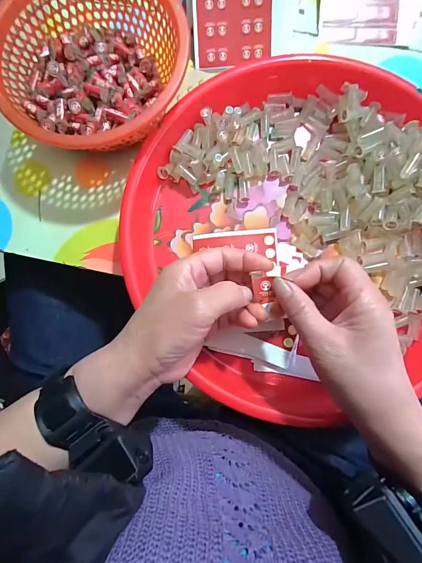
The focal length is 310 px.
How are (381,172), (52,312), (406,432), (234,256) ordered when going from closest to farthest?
(406,432) < (234,256) < (381,172) < (52,312)

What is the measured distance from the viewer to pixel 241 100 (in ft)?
1.03

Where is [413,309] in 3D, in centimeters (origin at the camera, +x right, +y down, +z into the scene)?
(18.9, 2.6, 30.4)

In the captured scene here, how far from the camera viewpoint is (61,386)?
21.1 cm

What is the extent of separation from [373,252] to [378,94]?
152 mm

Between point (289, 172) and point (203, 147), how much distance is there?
8.9 cm

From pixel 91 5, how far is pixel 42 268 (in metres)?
0.28

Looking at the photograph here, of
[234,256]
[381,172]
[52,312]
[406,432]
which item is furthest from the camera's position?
[52,312]

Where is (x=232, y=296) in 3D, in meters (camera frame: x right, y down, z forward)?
(0.014, 0.010, 0.222)

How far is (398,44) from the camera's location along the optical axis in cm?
34.0

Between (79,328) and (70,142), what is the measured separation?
21.3 cm

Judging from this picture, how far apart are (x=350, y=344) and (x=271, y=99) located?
25.5 cm

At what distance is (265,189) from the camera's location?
1.042ft

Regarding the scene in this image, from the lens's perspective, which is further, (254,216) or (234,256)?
(254,216)

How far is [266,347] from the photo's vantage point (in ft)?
0.97

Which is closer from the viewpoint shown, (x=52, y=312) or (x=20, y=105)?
(x=20, y=105)

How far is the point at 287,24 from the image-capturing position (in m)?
0.33

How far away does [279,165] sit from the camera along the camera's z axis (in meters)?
0.31

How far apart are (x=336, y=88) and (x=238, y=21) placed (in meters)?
0.13

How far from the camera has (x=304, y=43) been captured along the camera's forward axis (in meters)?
0.34

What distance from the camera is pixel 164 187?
0.32m

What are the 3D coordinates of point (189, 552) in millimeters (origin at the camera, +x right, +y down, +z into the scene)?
(-13, 158, 186)
